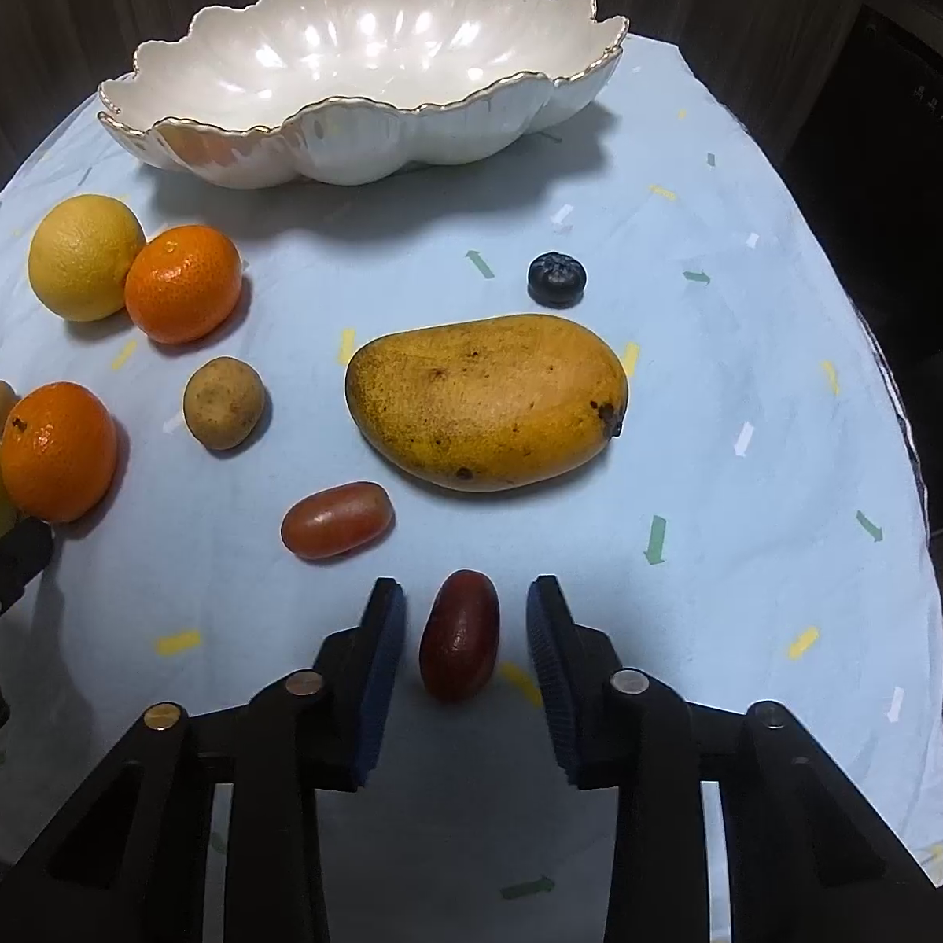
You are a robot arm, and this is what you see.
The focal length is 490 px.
Operator: Which way should the wrist shift in the image, right or left, to go from hovering above the mango to hovering above the lighter red fruit located at (x=338, y=518)?
Robot: left
Operator: If a scanner read this picture from top to bottom, which of the mango or the dark red fruit located at (x=460, y=635) would get scanned last?
Robot: the dark red fruit
Operator: If objects were handed over in order from the top of the image to the bottom, which of the mango or the dark red fruit located at (x=460, y=635) would be handed over first?
Robot: the mango
